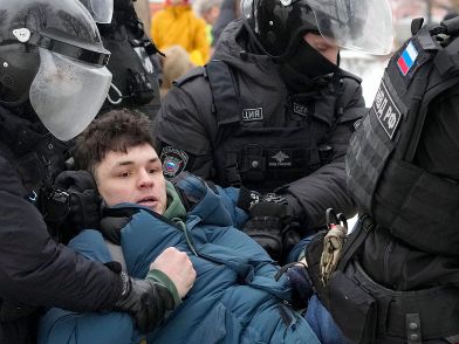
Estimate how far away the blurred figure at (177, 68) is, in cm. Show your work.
Opposite edges: (166, 49), (165, 93)
Physical size ≈ 30.7 cm
Size in pixels = sqrt((166 - 165)^2 + (93 - 49)^2) = 44 px
Focal length ≈ 1290 px
Distance = focal length * physical size / size in pixels = 1290 * 30.7 / 44 = 900.1 cm
